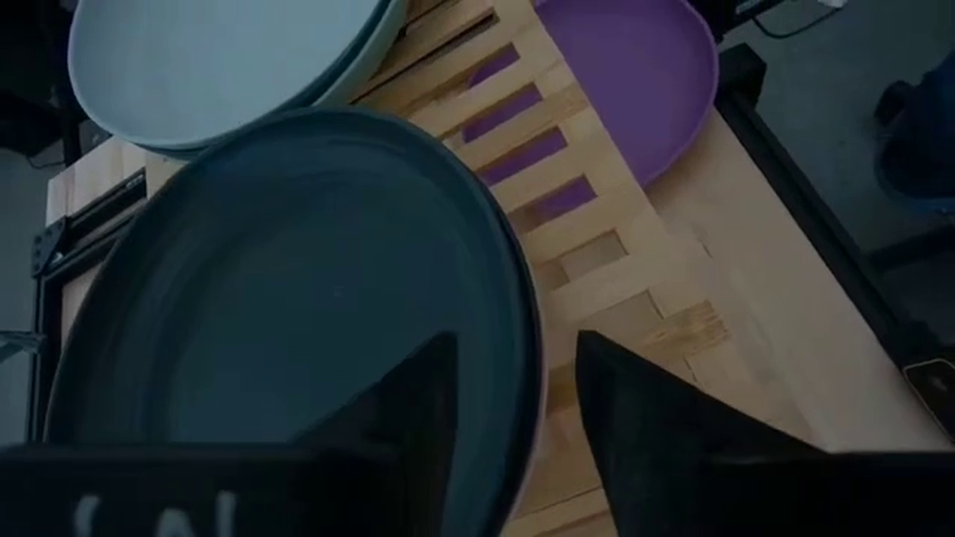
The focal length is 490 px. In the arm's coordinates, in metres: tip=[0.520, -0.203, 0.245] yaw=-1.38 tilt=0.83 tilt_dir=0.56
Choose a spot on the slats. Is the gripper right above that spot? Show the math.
Slats: at (564, 108)
Where the gripper would land: (541, 368)
Gap right in the image ≈ 0.004 m
Gap up in the image ≈ 0.120 m
Image right, in the arm's axes = (cos(yaw), sin(yaw)) = (cos(-1.38), sin(-1.38)) = (0.190, -0.982)
Image up, in the arm's axes = (-sin(yaw), cos(yaw)) = (0.982, 0.190)
Move = gap right × image right + gap up × image up = 0.004 × (0.190, -0.982) + 0.120 × (0.982, 0.190) = (0.119, 0.019) m
Target = tip + move = (0.520, -0.203) + (0.119, 0.019) = (0.639, -0.184) m
Length of the move = √(0.119² + 0.019²) = 0.121 m
Lined up (within 0.02 m)? 0.121 ≥ 0.02, so no
